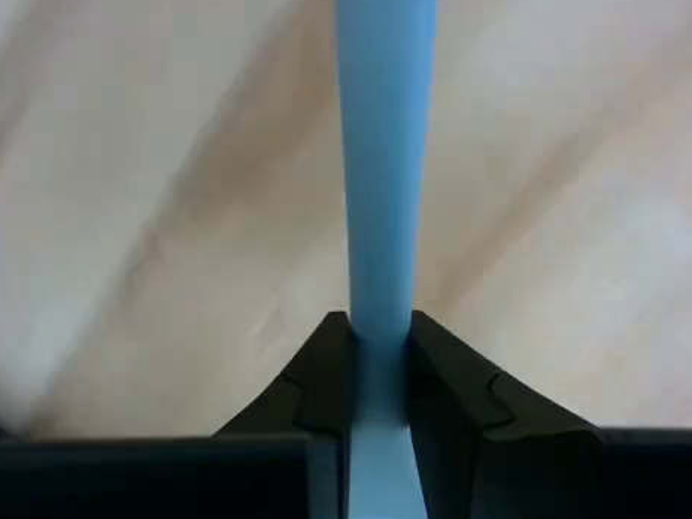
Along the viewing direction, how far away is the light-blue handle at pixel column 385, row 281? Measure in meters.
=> 0.087
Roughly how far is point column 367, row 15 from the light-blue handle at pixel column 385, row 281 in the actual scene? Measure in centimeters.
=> 4.3
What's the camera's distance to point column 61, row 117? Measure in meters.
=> 0.129
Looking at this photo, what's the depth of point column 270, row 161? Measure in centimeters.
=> 13.1
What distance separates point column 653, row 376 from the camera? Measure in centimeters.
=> 14.6
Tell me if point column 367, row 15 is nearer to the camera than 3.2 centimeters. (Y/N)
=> N
